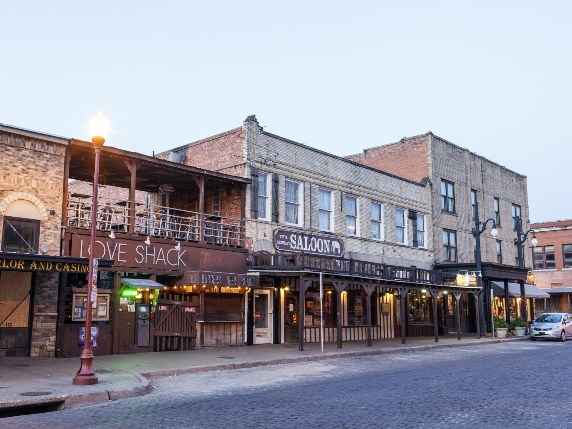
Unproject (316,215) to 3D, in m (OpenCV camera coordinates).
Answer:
(1.34, 0.02, 24.28)

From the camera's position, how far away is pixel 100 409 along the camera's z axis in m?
9.31

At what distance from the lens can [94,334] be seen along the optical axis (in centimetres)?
1625

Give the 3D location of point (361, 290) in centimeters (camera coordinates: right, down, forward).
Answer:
(350, 350, 2547)

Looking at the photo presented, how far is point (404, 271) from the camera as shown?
941 inches

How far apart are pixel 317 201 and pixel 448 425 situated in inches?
674

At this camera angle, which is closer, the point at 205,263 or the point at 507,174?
the point at 205,263

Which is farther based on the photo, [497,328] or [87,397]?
[497,328]

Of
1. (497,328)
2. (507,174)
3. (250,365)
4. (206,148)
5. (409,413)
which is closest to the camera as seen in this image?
(409,413)

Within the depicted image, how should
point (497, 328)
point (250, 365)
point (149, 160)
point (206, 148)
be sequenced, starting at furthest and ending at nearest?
point (497, 328), point (206, 148), point (149, 160), point (250, 365)

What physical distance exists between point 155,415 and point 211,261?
36.7ft

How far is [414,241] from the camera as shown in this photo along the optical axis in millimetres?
29630

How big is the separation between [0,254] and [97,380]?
3.99 meters

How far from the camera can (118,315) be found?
1688 cm

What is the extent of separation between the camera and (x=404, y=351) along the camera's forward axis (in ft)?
67.5

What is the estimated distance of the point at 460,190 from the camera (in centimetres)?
3344

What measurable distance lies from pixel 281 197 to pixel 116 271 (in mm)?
8147

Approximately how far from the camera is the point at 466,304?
33792 mm

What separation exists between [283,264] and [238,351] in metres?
3.42

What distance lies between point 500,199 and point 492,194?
1245mm

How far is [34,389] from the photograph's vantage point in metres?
10.3

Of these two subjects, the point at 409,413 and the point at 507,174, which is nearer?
the point at 409,413

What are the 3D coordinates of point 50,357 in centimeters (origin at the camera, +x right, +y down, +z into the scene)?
(-670, 406, 1552)
